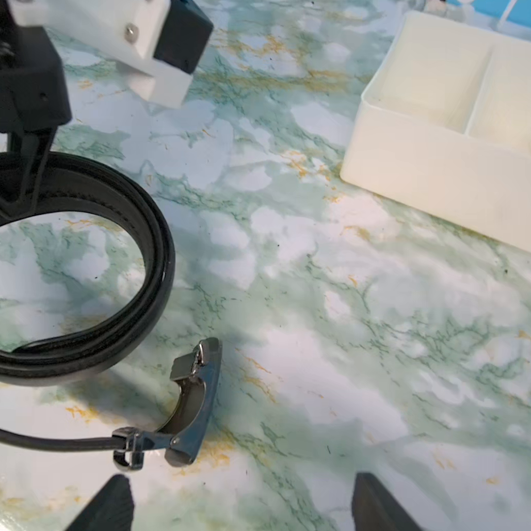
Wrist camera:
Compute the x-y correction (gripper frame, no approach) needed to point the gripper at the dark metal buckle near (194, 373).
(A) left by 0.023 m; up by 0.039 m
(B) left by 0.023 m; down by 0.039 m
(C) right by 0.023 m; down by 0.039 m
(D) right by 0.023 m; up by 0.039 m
(B) left by 0.023 m; down by 0.039 m
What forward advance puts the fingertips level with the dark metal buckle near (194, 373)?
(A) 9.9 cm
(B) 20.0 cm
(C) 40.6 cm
(A) 9.9 cm
